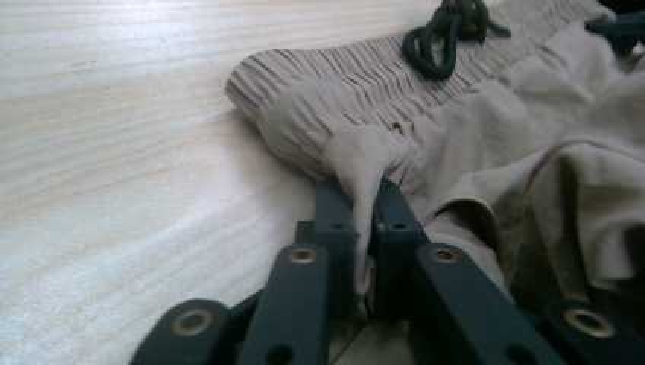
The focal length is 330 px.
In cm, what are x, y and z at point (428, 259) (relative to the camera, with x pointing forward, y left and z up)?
(6.9, -2.2, -1.6)

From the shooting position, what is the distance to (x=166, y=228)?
0.307ft

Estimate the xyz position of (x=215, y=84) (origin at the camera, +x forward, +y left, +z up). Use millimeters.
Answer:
(124, 40, 37)

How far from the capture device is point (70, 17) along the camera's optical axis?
0.366 ft

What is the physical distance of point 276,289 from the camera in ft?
0.198

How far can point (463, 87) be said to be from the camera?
17.7cm

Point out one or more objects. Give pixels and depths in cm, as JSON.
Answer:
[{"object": "drawstring", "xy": [448, 29], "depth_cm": 18.3}]

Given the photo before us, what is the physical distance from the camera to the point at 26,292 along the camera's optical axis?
7.5 centimetres

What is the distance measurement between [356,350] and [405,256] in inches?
1.08

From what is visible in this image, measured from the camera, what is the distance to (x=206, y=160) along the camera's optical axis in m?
0.108

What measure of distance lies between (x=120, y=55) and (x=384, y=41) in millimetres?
119

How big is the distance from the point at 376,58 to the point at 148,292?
0.136 m

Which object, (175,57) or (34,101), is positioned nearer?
(34,101)

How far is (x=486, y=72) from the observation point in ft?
0.624

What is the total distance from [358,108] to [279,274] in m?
0.081

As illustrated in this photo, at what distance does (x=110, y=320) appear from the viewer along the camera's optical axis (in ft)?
0.259

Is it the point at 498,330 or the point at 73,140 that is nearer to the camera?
the point at 498,330

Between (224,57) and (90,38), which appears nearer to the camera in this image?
(90,38)
